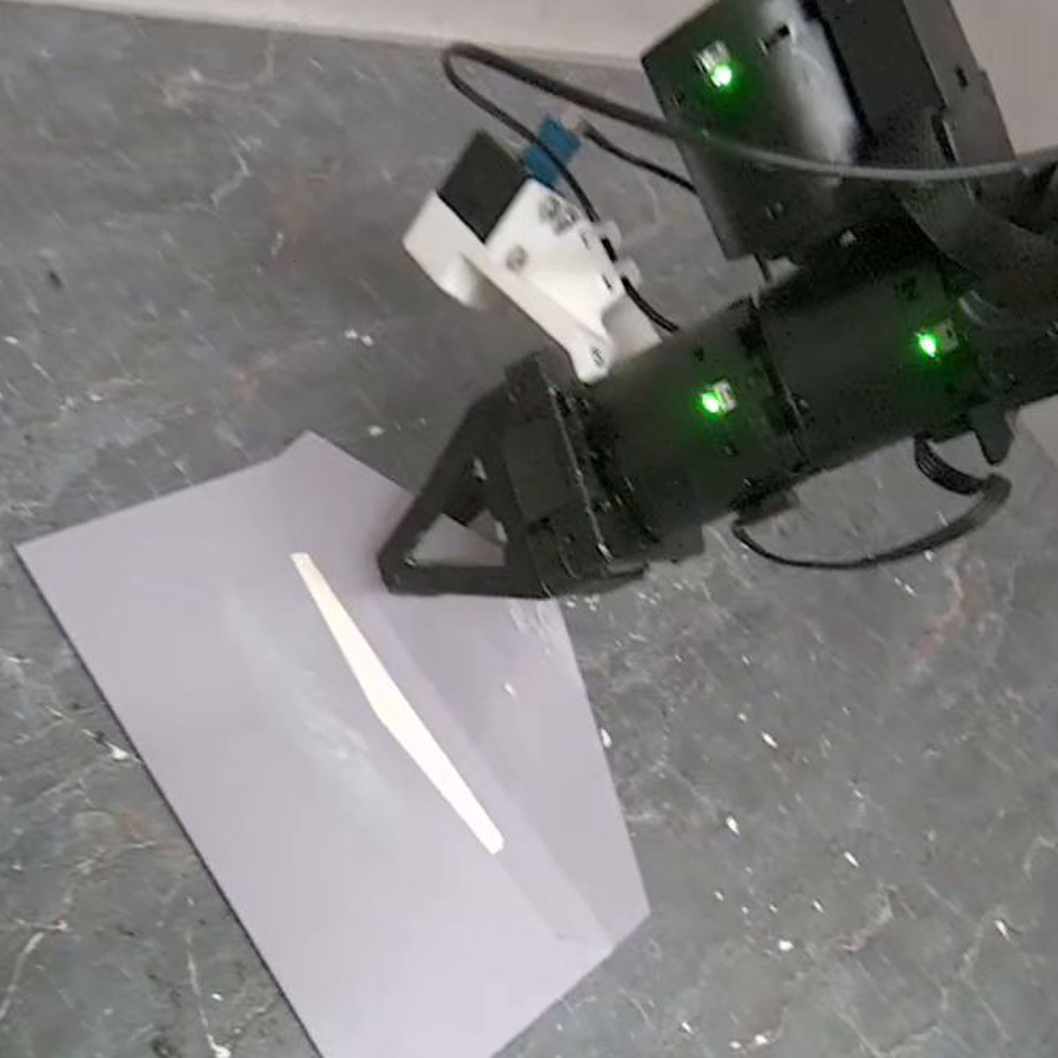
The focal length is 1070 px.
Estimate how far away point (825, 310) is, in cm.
29.7
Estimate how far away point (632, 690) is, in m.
0.446
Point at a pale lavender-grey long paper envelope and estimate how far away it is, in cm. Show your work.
Pixel: (421, 938)
Edges: (224, 477), (545, 1008)
Size in the image = sqrt((545 - 224)^2 + (1008 - 477)^2) = 620 px
Physical size ≈ 21.9 cm
Distance from the camera = focal length * physical size / size in the image = 1070 * 21.9 / 620 = 37.8 cm
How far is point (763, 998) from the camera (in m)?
0.394
